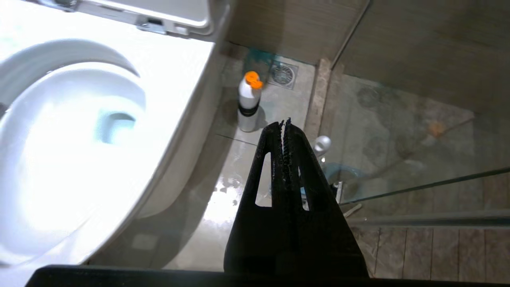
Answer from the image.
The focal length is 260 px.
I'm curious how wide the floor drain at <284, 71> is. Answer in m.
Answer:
0.095m
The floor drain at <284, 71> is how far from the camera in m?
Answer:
0.943m
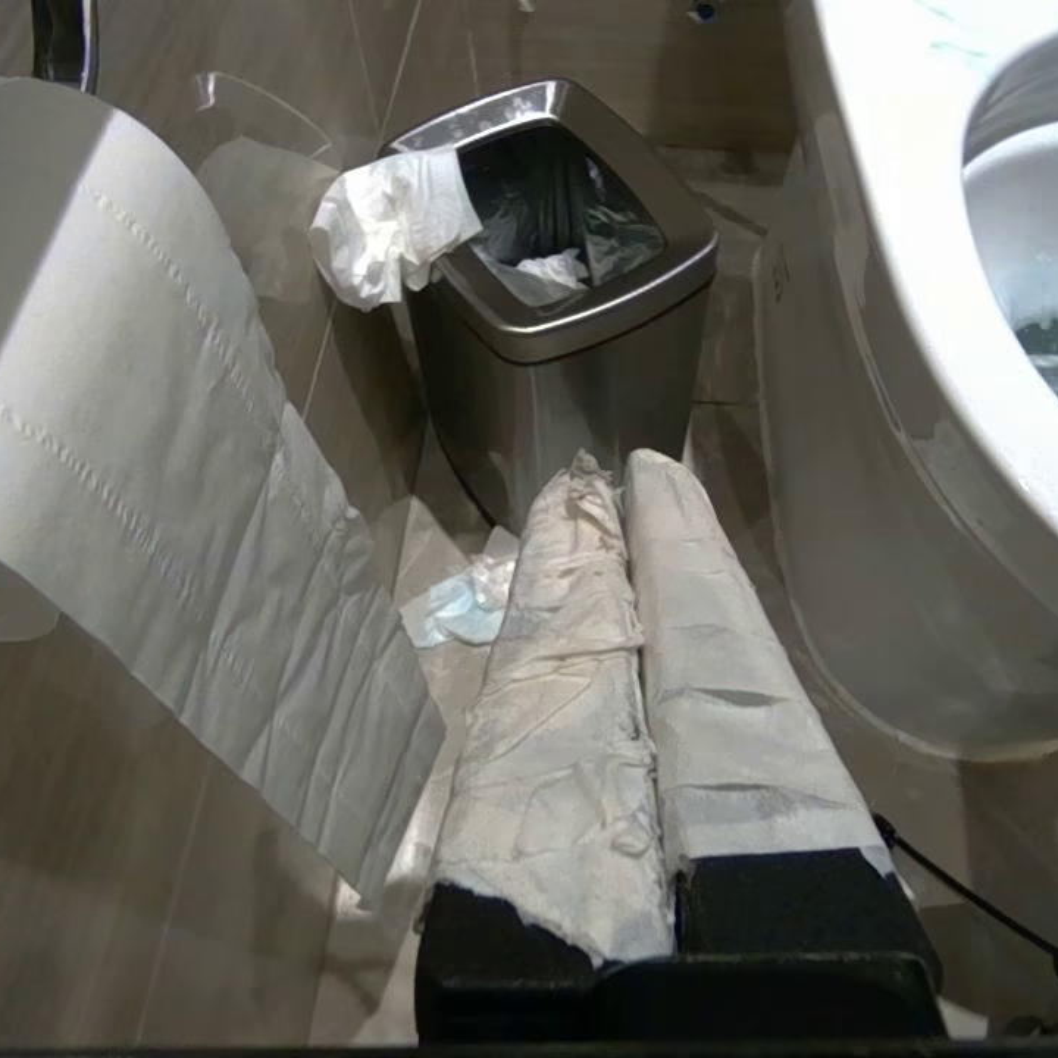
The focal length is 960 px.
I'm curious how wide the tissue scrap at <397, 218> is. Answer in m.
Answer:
0.108m
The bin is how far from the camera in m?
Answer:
0.635m
